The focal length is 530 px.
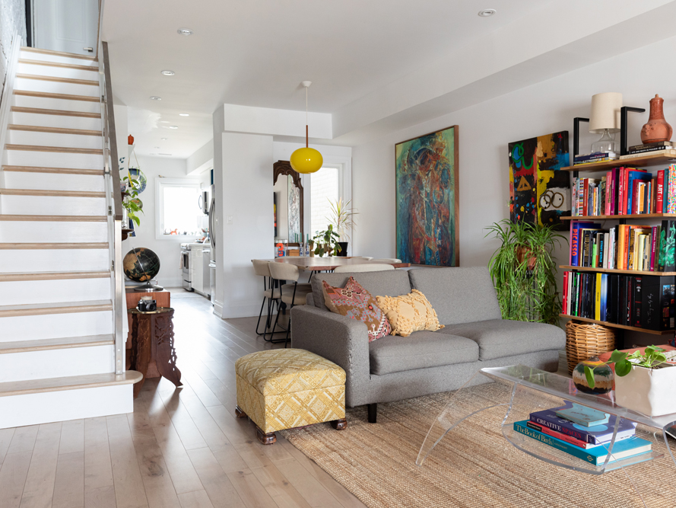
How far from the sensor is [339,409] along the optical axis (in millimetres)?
2881

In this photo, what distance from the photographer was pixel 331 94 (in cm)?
626

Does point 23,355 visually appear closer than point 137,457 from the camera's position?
No

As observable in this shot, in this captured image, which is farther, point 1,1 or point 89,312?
point 1,1

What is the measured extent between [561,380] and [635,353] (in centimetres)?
32

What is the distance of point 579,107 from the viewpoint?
428 cm

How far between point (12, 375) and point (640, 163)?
13.9 ft

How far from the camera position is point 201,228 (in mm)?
11488

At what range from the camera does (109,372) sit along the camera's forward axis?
3.39 metres

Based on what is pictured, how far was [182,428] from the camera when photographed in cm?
300

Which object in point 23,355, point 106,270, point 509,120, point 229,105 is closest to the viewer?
point 23,355

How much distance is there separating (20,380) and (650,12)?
173 inches

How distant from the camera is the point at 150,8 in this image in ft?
13.1

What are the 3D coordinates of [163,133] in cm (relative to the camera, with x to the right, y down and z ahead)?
(-280, -193, 859)

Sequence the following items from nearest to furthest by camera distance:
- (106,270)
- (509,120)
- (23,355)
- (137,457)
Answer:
(137,457), (23,355), (106,270), (509,120)

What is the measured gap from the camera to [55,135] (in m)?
4.69

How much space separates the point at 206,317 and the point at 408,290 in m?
4.00

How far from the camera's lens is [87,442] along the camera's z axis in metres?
2.80

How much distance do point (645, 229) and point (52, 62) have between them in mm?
5630

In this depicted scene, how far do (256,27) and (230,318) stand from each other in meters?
3.76

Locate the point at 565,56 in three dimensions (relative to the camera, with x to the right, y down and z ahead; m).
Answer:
(1.71, -1.49, 3.99)

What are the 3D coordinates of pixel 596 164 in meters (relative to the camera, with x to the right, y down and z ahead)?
(1.82, -0.63, 3.72)
